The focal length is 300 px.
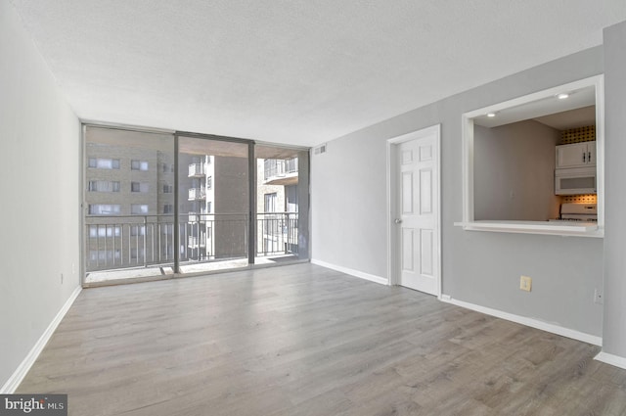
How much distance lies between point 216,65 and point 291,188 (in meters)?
4.69

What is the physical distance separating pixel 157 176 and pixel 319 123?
282cm

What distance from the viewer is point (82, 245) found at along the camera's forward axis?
173 inches

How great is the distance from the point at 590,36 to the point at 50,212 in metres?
4.84

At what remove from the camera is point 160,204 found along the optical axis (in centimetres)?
511

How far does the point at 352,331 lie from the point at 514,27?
2.77 metres

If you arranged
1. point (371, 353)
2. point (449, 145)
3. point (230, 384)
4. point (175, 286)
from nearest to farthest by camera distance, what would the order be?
1. point (230, 384)
2. point (371, 353)
3. point (449, 145)
4. point (175, 286)

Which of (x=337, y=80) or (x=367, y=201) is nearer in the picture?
(x=337, y=80)

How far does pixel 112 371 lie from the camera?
6.90 feet

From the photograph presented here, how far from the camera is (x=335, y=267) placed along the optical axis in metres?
5.62

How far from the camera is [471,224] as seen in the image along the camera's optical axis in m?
3.27

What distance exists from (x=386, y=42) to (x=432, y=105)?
5.46 ft

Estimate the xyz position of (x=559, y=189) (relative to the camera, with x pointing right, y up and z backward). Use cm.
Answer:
(394, 30, -482)

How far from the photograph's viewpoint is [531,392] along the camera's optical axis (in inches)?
73.0

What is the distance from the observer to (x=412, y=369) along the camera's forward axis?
83.7 inches

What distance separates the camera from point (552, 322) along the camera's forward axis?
275 centimetres

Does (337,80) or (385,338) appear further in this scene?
(337,80)

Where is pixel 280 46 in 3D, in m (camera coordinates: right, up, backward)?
(-0.27, 1.32, -2.47)

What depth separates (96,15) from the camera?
2.06m

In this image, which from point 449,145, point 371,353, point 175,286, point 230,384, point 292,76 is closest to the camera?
point 230,384

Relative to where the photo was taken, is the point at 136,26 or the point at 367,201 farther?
the point at 367,201

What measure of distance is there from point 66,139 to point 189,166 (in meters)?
1.85

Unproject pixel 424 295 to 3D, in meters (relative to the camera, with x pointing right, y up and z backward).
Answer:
(1.45, -1.14, -3.96)
